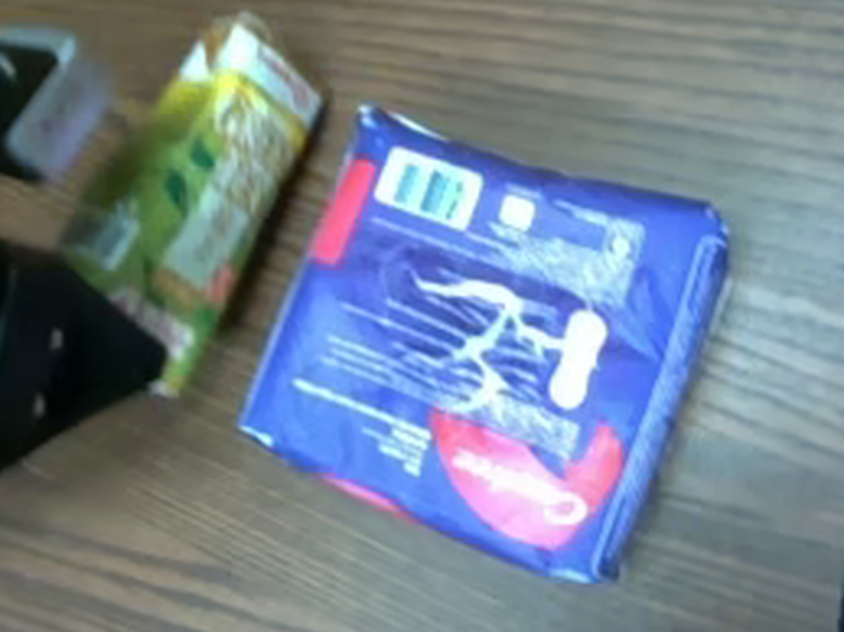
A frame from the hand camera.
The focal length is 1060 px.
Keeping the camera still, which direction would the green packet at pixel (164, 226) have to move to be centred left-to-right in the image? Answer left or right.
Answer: Right.
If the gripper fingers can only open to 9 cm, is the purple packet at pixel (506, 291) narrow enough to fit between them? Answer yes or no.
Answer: No.
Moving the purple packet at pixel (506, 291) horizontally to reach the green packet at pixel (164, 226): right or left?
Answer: Left.
